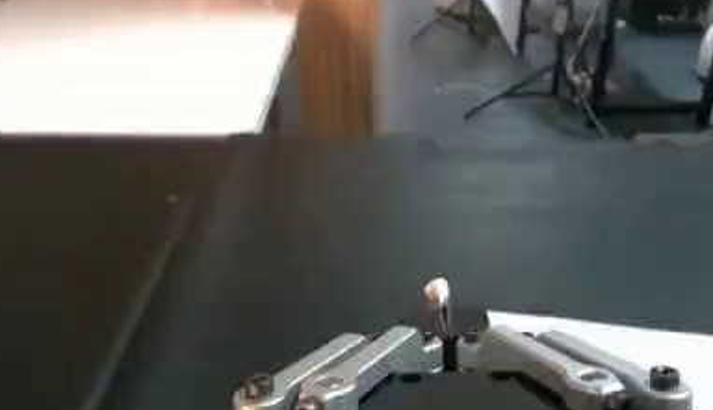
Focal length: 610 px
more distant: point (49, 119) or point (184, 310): point (49, 119)
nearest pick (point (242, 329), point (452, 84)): point (242, 329)
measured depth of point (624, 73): 3011 mm
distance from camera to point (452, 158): 565 mm
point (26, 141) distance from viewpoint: 609 mm
